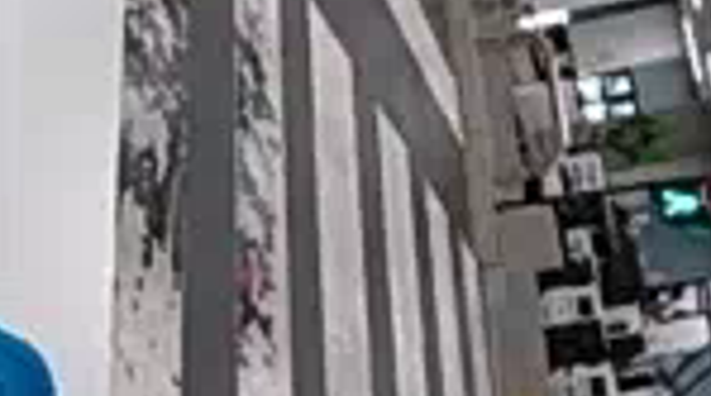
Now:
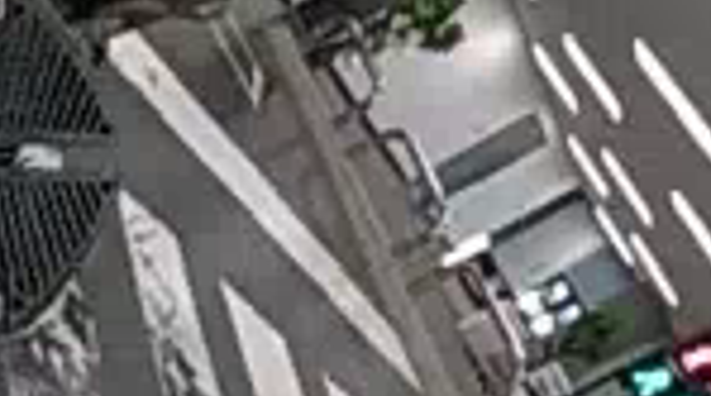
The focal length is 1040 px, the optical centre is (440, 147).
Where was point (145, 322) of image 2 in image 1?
[234, 21]
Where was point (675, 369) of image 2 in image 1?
[705, 200]
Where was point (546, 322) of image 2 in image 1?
[599, 110]
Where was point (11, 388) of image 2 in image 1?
hidden
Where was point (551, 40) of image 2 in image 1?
out of view
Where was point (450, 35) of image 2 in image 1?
out of view
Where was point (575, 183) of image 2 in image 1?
out of view
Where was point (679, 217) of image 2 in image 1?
out of view
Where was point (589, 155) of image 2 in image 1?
out of view
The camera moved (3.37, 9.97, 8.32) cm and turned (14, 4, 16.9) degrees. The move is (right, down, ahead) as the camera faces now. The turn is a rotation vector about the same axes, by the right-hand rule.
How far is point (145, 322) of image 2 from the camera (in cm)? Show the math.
Same point in image 1: (234, 21)
Lens distortion: small
Without the rotation = (234, 21) rotated by (-14, -4, -16.9) degrees = (165, 351)
Parallax in y = 351 − 322 = 29 px
Pixels from centre = 351 − 147 = 204 px
Depth = (focal length × move down − pixels from centre × move ahead) ÷ parallax = (1040 × 9.97 − 204 × 8.32) ÷ 29 = (10368.8 − 1697.28) ÷ 29 = 8671.52 ÷ 29 = 299.0 cm
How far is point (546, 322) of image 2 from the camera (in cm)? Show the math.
Same point in image 1: (599, 110)
Lens distortion: small
Without the rotation = (599, 110) rotated by (-14, -4, -16.9) degrees = (548, 328)
Parallax in y = 328 − 322 = 6 px, too small to triangulate
Depth by eye ≈ 903.4 cm
